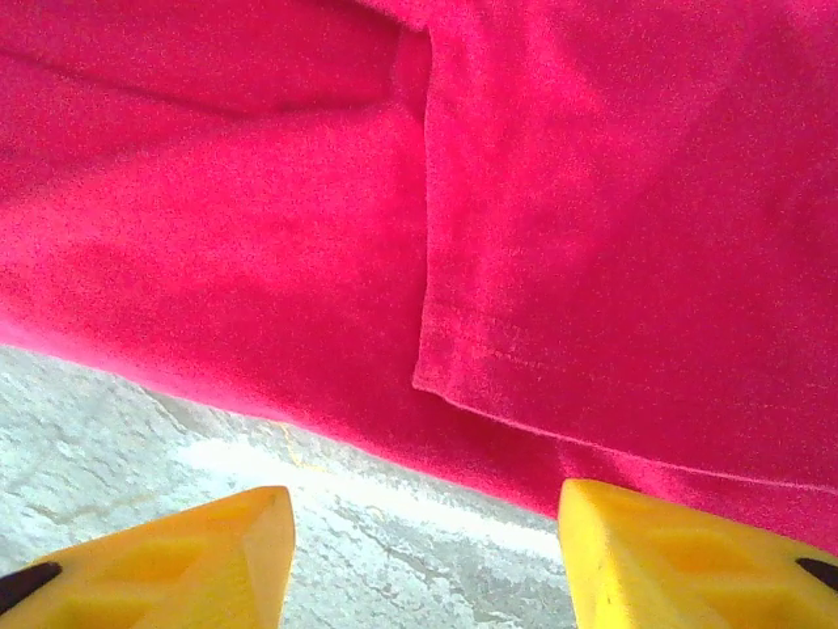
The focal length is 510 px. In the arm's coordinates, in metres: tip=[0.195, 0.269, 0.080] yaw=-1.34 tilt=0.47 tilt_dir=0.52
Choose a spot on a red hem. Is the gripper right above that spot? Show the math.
Red hem: at (430, 372)
Going straight down, the gripper lands at: (453, 437)
Gap right in the picture ≈ -0.007 m
Gap up in the picture ≈ 0.019 m
Picture right, in the arm's axes = (cos(yaw), sin(yaw)) = (cos(-1.34), sin(-1.34)) = (0.229, -0.973)
Picture up, in the arm's axes = (-sin(yaw), cos(yaw)) = (0.973, 0.229)
Move = gap right × picture right + gap up × picture up = -0.007 × (0.229, -0.973) + 0.019 × (0.973, 0.229) = (0.017, 0.011) m
Target = tip + move = (0.195, 0.269) + (0.017, 0.011) = (0.212, 0.280) m
Length of the move = √(0.017² + 0.011²) = 0.02025 m
Lined up (within 0.02 m)? 0.02025 ≥ 0.02, so no
